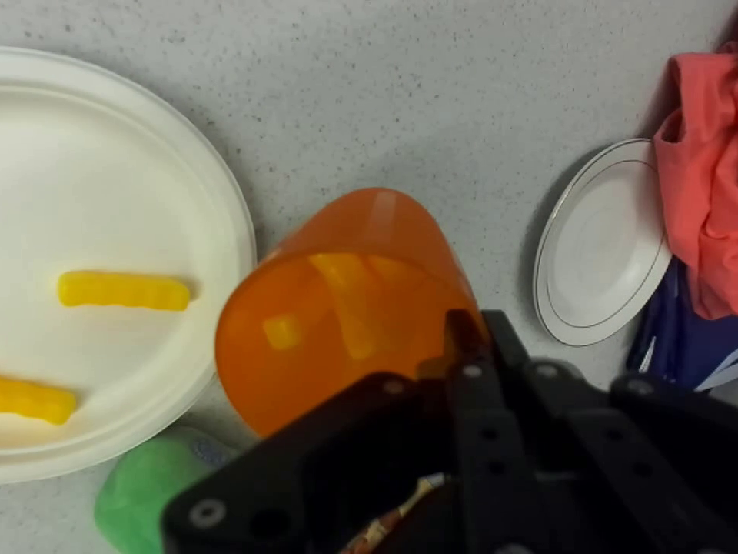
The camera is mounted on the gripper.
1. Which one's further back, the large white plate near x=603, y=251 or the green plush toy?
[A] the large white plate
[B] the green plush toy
A
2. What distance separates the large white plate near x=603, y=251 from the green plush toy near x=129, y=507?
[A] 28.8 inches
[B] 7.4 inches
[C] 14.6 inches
C
